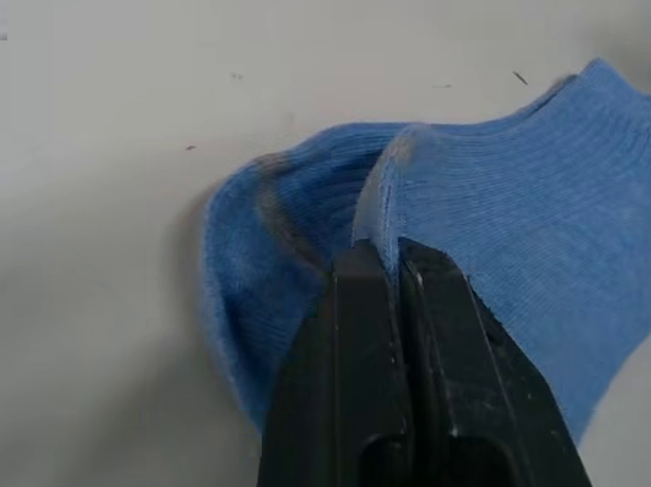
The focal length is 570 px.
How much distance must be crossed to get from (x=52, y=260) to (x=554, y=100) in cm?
17.2

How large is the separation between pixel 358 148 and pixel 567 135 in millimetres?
93

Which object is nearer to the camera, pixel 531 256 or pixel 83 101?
pixel 83 101

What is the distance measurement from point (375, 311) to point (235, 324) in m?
0.05

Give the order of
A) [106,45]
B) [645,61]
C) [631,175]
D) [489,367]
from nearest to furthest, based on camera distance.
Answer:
[489,367], [106,45], [631,175], [645,61]

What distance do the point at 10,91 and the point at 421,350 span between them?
96 millimetres

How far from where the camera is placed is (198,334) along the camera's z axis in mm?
113

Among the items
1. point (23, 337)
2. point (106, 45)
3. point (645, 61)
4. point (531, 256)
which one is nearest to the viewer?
point (23, 337)

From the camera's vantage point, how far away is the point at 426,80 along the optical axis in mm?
183

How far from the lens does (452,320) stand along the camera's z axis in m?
0.07

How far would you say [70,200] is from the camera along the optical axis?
0.361 feet

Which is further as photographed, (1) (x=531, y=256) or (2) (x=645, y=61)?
(2) (x=645, y=61)

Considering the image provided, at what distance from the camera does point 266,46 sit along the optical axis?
0.15 meters

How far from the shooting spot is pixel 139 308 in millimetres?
109

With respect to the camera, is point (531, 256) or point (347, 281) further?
point (531, 256)

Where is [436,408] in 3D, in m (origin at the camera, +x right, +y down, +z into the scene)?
(0.012, 0.017, 0.062)

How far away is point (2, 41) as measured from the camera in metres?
0.12

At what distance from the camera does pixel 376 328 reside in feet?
0.23

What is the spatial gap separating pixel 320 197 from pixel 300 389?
0.239ft

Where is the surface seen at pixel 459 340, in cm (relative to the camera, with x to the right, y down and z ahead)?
(1.6, 1.2, 7.0)

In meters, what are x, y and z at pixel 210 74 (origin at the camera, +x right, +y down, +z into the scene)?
(-0.029, -0.042, 0.140)

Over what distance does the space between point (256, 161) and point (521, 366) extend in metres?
0.08

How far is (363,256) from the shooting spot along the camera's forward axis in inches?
3.47
